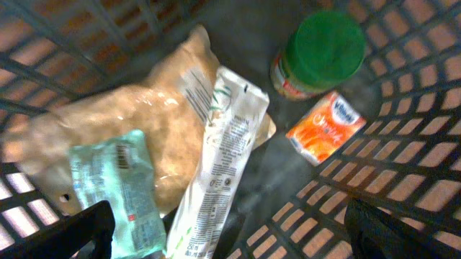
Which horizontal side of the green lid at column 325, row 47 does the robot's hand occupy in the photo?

left

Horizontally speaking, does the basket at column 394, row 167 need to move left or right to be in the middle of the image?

left

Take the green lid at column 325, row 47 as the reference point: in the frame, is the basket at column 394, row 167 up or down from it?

down

